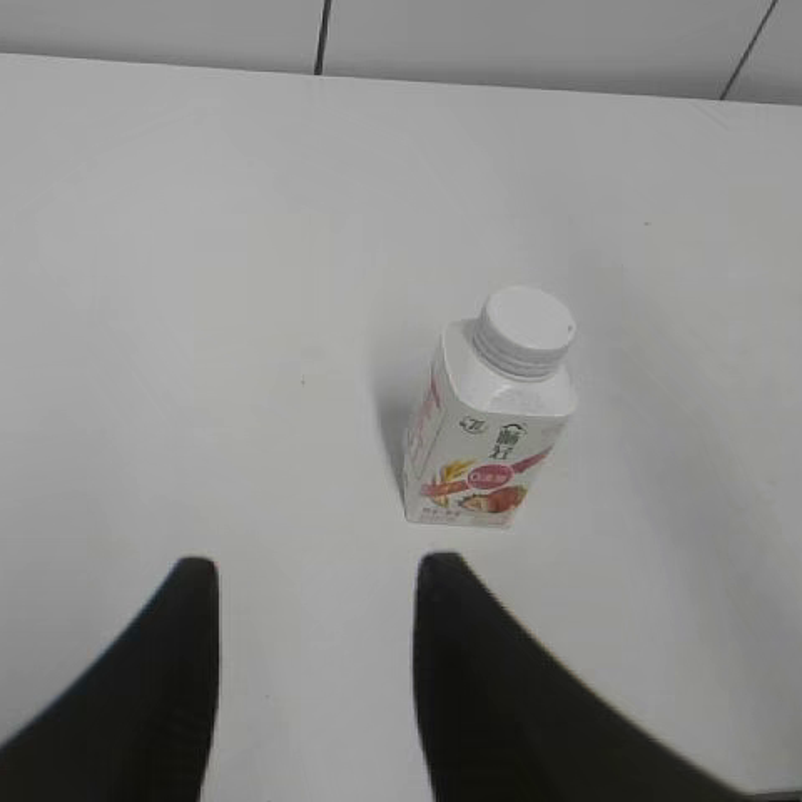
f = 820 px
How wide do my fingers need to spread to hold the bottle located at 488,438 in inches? 2.4 inches
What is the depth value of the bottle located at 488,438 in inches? 14.1 inches
